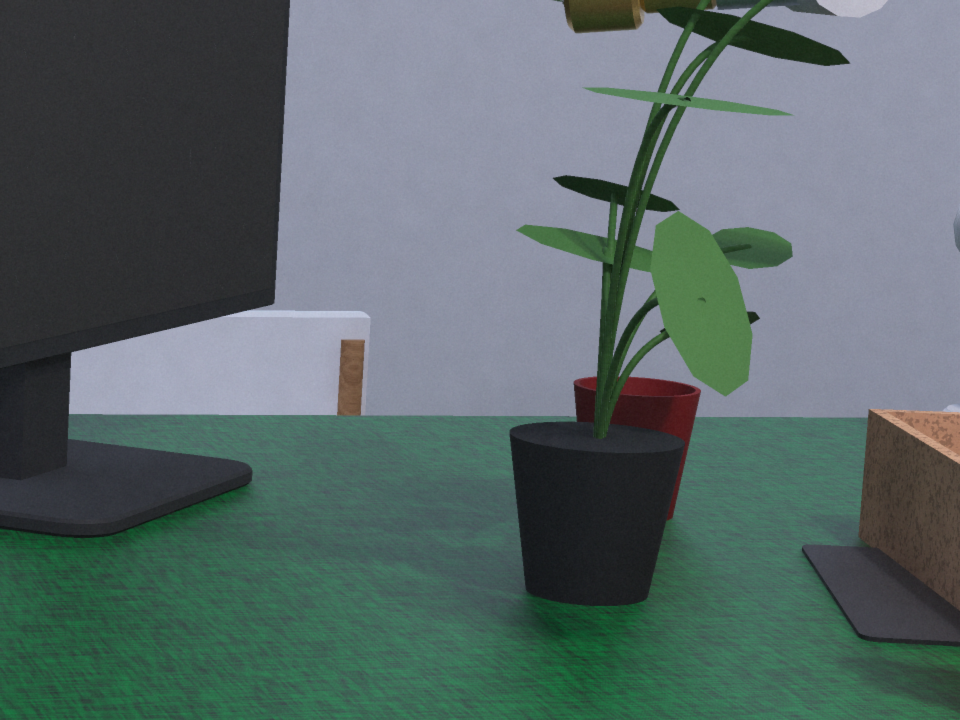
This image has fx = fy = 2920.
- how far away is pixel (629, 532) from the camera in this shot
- 145 centimetres
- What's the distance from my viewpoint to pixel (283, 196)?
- 432 centimetres
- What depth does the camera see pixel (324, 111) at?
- 433 centimetres
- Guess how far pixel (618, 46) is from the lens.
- 450 centimetres
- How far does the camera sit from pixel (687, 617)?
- 145 centimetres
